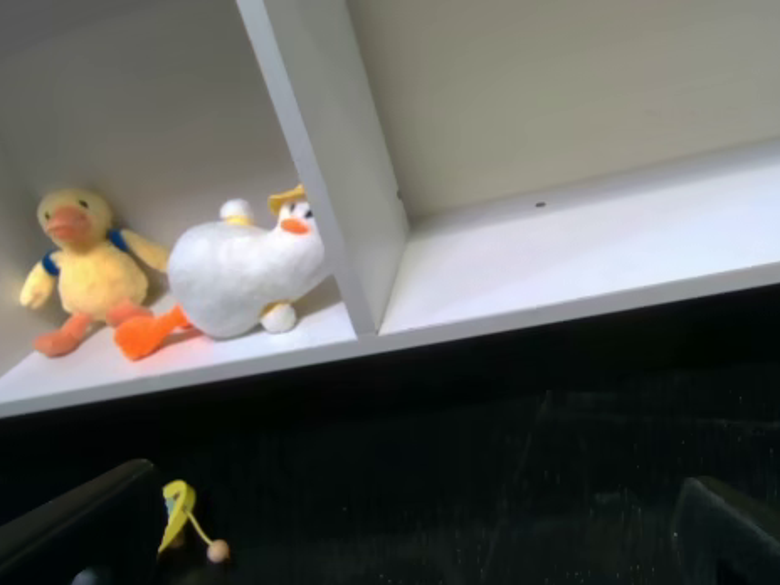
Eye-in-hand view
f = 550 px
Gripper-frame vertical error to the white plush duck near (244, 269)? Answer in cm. down 6.7 centimetres
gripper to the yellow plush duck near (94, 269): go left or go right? left
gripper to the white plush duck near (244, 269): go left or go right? left
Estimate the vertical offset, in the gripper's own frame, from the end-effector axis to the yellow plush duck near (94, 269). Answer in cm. down 10.4 centimetres
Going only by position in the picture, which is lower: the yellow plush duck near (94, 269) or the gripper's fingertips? the gripper's fingertips
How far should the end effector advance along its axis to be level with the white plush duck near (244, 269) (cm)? approx. 23.5 centimetres
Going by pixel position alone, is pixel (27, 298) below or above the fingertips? above
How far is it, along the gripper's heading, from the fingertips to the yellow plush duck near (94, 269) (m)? approx. 0.316 metres
